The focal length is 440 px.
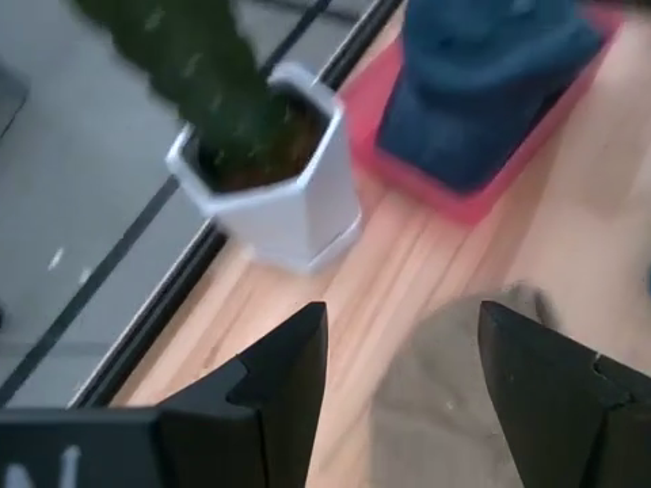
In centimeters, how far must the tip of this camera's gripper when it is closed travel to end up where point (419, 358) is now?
27.0

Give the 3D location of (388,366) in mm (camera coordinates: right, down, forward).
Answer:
(56, 108, 381)

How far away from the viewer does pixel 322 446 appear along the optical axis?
0.369m

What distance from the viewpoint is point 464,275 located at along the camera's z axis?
396 mm

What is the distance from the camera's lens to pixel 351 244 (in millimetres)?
444

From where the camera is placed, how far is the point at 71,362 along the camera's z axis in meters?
1.548

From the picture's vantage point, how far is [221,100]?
0.909 feet

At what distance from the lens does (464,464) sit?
31.1cm

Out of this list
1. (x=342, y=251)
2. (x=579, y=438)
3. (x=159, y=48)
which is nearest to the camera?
(x=579, y=438)

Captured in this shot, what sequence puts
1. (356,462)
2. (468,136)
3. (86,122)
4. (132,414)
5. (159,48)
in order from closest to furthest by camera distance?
(132,414)
(159,48)
(356,462)
(468,136)
(86,122)

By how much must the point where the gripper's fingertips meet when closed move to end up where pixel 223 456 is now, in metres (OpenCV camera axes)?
(-0.031, 0.003, -0.060)

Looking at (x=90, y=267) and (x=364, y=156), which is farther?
(x=90, y=267)

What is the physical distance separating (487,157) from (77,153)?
2.091 m

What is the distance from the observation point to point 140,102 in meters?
2.109

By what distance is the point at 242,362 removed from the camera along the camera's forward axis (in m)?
0.074

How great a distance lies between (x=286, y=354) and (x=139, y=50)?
8.57 inches

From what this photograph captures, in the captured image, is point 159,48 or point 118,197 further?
point 118,197

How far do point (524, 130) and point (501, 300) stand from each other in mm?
158

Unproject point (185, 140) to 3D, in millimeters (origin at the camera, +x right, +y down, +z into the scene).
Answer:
(-113, -85, 370)

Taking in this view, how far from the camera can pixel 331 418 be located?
377mm

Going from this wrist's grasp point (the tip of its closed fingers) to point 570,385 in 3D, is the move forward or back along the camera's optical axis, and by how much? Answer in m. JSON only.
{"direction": "back", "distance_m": 0.044}

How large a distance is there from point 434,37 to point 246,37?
0.215m

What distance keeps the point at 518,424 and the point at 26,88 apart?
290.2 cm

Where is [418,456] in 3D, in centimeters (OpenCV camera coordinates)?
(7.0, 15.8, 31.9)

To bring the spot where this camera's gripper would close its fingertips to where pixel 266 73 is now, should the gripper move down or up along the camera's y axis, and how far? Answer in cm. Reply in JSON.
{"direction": "up", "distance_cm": 13.4}

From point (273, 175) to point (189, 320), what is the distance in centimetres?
19.9

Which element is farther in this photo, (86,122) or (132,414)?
(86,122)
